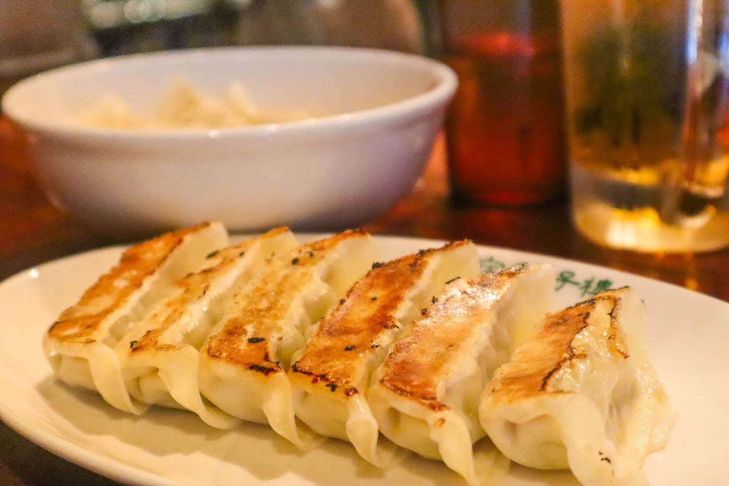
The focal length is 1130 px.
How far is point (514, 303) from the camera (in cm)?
32.5
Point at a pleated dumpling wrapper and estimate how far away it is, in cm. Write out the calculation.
Position in the image: (367, 344)
Endpoints: (313, 429), (448, 243)
Size in pixels = √((448 - 313)² + (429 - 243)²) = 230 px
Physical size ≈ 6.3 cm
Depth = focal length × physical size / size in pixels = 1130 × 6.3 / 230 = 31.0 cm
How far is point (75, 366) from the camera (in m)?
0.328
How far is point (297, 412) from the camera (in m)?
0.302
